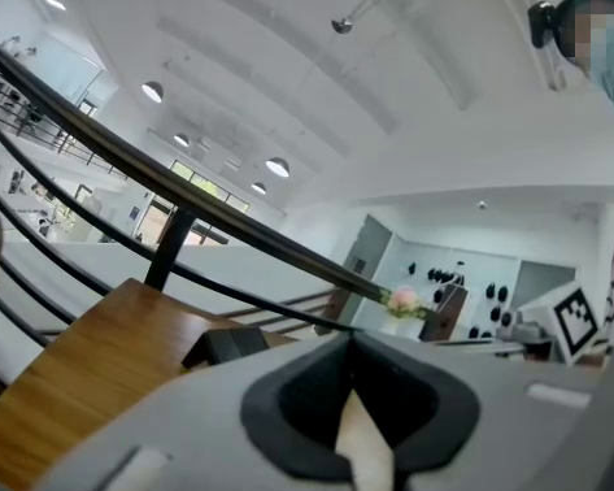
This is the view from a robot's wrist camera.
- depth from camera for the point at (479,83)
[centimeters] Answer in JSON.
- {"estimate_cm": 162.2}
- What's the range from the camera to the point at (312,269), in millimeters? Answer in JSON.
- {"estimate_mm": 772}
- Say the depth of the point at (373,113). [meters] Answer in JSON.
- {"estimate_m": 3.224}
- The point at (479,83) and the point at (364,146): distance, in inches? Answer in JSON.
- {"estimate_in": 106.8}
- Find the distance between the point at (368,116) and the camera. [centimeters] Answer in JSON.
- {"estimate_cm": 339.1}
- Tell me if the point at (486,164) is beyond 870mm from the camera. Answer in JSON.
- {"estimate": true}
